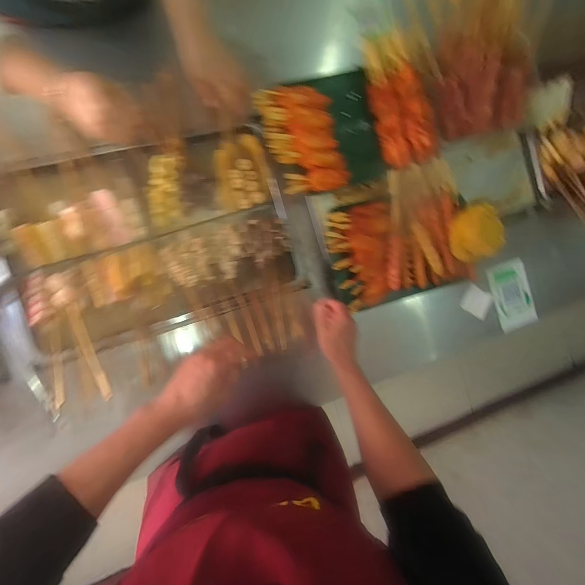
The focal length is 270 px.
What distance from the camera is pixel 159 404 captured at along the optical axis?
1.169ft

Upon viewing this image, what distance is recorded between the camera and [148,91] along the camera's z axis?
1.741ft

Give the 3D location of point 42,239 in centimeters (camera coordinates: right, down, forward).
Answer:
(-51.9, -11.0, 55.9)

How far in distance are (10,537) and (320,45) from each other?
1008 mm

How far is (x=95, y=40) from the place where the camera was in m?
0.630

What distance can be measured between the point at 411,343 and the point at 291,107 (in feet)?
3.684

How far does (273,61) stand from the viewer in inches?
27.84

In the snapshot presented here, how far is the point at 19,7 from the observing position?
51.2 centimetres

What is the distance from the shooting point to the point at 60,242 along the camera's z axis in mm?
569

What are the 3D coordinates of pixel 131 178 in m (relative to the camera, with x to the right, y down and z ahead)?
(-0.352, -0.249, 0.589)

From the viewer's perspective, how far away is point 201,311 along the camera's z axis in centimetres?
60.3

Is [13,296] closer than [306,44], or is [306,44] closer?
[13,296]

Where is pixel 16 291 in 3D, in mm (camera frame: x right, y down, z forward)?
(-575, -2, 563)

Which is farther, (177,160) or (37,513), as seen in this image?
(177,160)

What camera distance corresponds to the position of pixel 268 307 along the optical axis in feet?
1.989

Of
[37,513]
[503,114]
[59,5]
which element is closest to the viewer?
[37,513]

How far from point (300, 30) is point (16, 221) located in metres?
0.784

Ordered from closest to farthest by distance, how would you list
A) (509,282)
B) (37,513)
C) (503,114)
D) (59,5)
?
(37,513), (59,5), (503,114), (509,282)

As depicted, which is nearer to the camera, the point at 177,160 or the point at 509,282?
the point at 177,160

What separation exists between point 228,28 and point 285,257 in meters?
0.605

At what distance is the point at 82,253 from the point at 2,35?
1.141 feet

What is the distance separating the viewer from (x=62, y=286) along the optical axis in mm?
566

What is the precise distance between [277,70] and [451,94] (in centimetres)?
44.0
